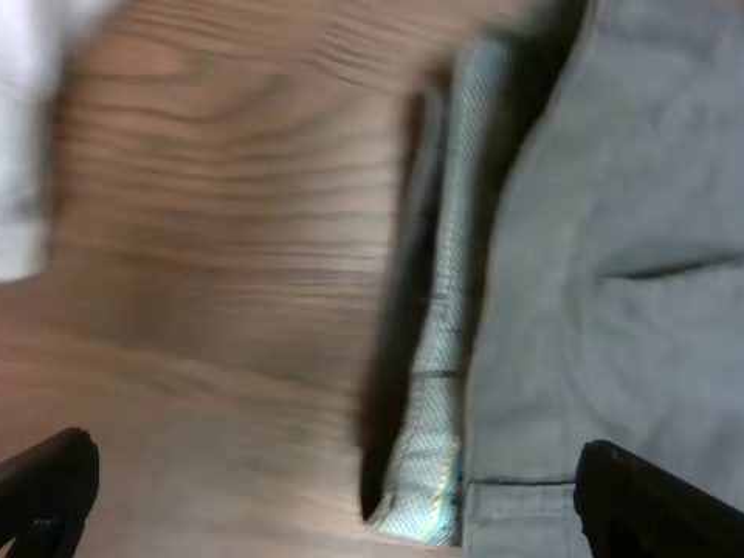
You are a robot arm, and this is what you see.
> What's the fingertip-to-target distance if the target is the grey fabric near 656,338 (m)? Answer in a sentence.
Measured at the fingertips, my distance to the grey fabric near 656,338 is 0.188 meters.
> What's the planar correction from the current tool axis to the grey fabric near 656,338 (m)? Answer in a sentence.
In the gripper's frame, pointing the fingers straight at the grey fabric near 656,338 calls for a shift of 0.140 meters right and 0.048 meters down.
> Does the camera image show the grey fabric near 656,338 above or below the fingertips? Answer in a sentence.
In the camera image, the grey fabric near 656,338 is above the fingertips.
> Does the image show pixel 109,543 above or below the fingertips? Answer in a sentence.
In the image, pixel 109,543 is below the fingertips.
